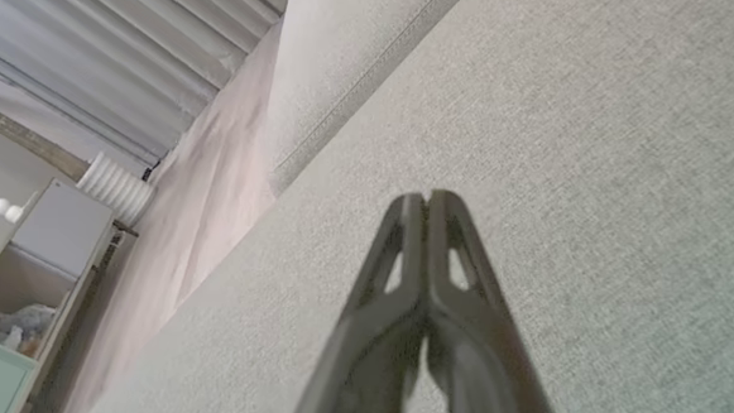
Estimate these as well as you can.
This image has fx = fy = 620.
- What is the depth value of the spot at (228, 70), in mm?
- Looks like 3954 mm.
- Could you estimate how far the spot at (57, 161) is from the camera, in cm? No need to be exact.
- Its depth is about 349 cm.
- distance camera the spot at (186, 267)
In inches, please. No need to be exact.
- I'd estimate 86 in.
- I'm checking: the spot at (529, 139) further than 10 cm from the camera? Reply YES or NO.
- YES
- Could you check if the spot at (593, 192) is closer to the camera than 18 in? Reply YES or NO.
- YES
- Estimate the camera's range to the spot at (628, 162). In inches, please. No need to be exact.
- 8 in from the camera.
